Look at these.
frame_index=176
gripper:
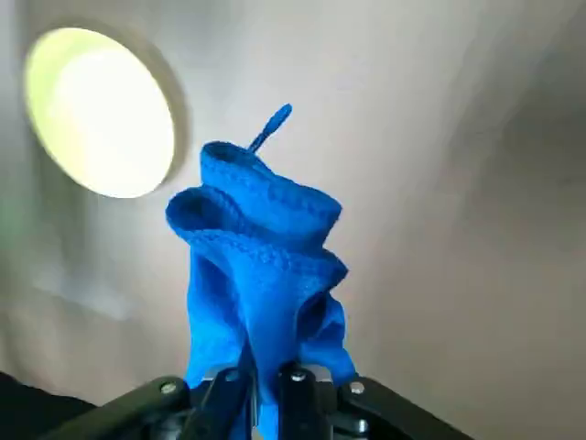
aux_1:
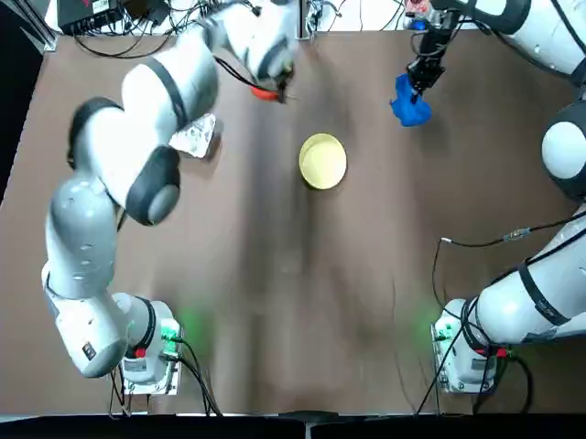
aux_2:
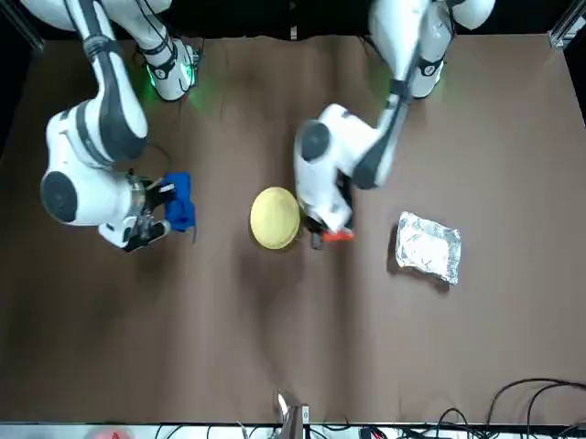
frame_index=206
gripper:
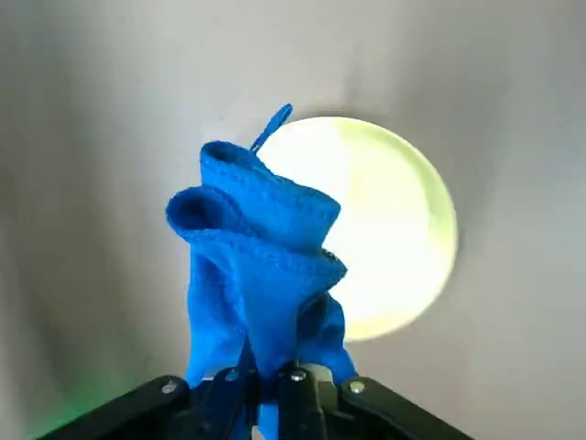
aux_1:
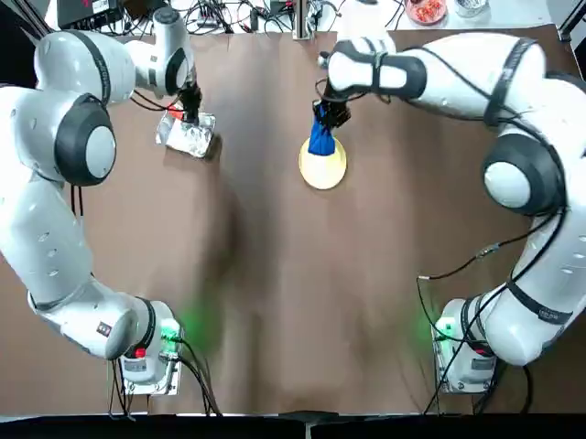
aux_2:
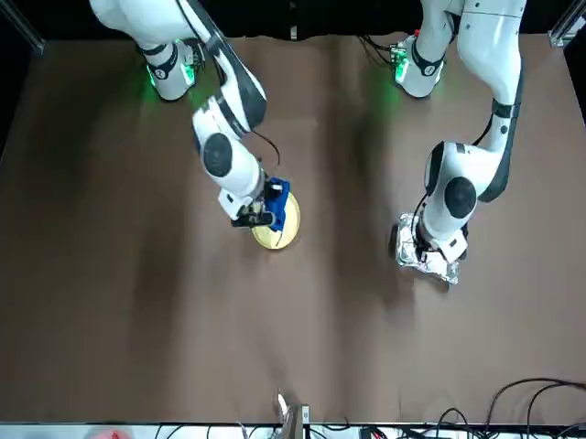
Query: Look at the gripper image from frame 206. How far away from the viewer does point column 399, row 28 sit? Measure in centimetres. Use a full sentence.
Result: Relative to the camera, point column 399, row 28 sits at a depth of 23.2 cm.
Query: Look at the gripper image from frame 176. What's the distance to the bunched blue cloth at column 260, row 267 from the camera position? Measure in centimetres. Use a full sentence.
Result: The distance from the camera to the bunched blue cloth at column 260, row 267 is 11.2 cm.
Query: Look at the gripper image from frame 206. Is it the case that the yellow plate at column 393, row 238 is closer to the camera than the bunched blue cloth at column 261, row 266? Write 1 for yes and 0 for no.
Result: 0
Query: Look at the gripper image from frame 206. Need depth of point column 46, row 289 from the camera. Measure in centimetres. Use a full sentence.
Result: The distance between the camera and point column 46, row 289 comes out to 38.2 cm.
